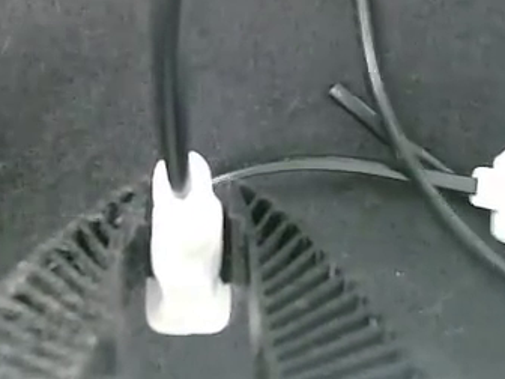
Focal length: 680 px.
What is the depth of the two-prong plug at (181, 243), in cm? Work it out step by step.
Real size: about 1.3 cm
Opposite edges: (151, 243), (223, 243)
Apparent size = 223 - 151 = 72 px
Distance from the camera = focal length * real size / apparent size = 680 * 1.3 / 72 = 12.3 cm
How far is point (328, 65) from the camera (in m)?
0.209
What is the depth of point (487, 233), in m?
0.207
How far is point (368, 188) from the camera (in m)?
0.207
